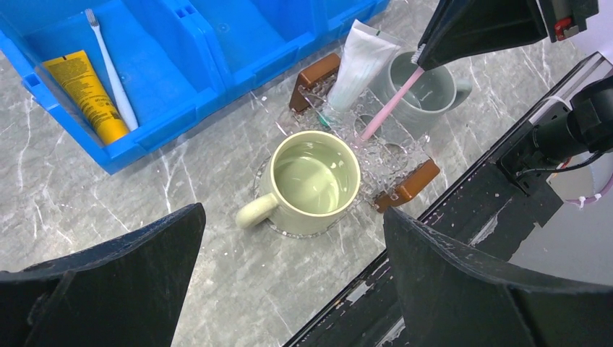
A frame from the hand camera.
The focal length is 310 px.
- How far are the fingers' ends from the green mug at 309,182?
- It measures 246 mm.
- How far are the fingers' ends from the pale toothbrush at 124,108?
- It measures 319 mm.
- How far are the fingers' ends from the yellow tube?
- It measures 374 mm.
- How far are the fingers' ends from the grey mug at 439,92?
- It measures 340 mm.
